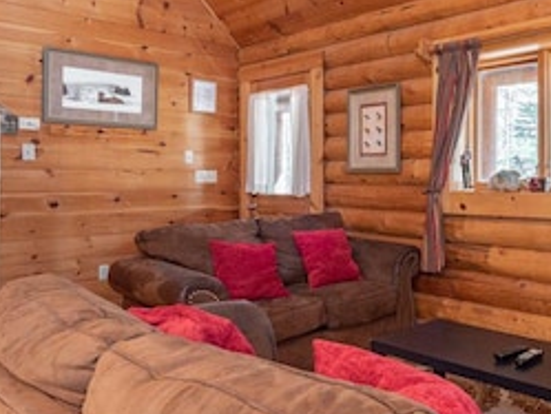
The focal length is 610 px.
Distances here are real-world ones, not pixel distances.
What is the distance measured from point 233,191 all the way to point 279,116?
817 mm

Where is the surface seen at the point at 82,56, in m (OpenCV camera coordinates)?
(-1.38, -1.16, 5.00)

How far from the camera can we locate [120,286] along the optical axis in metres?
4.33

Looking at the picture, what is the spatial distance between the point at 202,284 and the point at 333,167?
6.05 ft

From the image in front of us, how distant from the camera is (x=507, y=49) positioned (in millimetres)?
3667

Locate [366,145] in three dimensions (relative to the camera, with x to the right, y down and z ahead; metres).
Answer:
(0.73, -0.49, 4.69)

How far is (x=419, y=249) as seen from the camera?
421 centimetres

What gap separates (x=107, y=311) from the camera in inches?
63.3

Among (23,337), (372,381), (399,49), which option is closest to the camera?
(372,381)

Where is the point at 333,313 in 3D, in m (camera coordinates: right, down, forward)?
(0.38, 0.64, 3.78)

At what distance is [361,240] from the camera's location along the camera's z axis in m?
4.48

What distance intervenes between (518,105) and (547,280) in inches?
46.1

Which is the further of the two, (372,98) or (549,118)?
(372,98)

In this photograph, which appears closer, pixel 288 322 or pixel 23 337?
pixel 23 337

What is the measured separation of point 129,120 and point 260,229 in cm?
152

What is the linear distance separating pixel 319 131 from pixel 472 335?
2.64 metres

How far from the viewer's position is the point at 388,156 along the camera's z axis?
451 cm

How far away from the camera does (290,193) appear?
17.8 ft

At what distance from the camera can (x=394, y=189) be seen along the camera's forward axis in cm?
452

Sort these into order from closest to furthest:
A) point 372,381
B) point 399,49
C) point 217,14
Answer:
point 372,381, point 399,49, point 217,14

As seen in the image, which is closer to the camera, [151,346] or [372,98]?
[151,346]

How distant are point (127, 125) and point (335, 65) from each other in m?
1.72

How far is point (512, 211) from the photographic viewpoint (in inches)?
145
